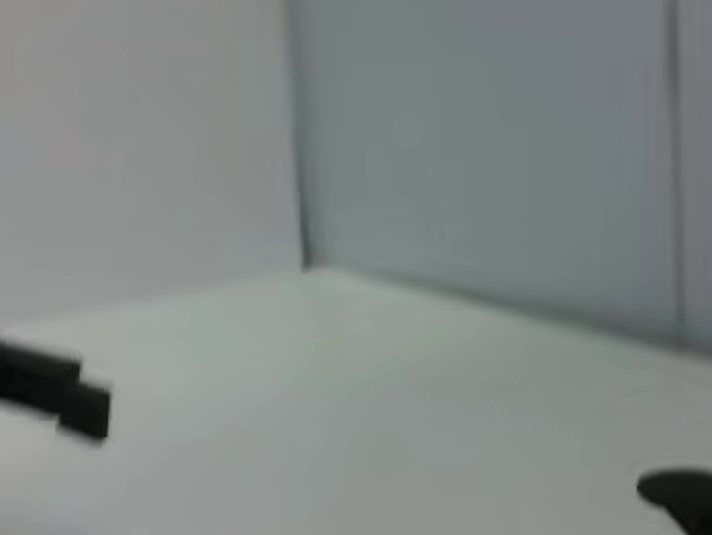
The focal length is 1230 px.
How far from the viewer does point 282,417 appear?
650 mm

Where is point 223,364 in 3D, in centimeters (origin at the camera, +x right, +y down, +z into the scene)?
(-8.2, 6.0, 76.2)

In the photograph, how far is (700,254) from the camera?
0.705 metres

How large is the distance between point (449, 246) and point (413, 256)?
0.046 meters

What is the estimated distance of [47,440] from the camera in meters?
0.637

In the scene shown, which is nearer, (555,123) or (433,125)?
(555,123)

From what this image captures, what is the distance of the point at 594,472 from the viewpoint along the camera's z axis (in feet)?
1.800

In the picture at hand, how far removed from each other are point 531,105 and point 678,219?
13.1cm

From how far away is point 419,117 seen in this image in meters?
0.884

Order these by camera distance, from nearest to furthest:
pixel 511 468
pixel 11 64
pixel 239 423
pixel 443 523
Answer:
pixel 443 523 → pixel 511 468 → pixel 239 423 → pixel 11 64

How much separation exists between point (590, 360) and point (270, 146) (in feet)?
1.233

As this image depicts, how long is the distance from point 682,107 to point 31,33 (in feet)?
1.488

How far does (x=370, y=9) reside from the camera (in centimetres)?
90.3

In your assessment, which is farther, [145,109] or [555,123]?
[145,109]

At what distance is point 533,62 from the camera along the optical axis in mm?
782

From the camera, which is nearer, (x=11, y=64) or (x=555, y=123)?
(x=555, y=123)

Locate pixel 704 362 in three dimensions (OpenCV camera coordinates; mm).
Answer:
(198, 54, 703)

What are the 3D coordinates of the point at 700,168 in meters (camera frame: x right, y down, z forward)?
(0.192, -0.055, 0.692)

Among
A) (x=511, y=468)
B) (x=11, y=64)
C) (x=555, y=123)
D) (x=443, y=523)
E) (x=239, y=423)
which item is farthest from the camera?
(x=11, y=64)

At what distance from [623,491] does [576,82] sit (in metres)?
0.309

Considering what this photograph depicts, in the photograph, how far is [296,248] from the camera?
3.372 ft

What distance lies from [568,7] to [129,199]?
367 mm

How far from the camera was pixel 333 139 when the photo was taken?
97.6cm
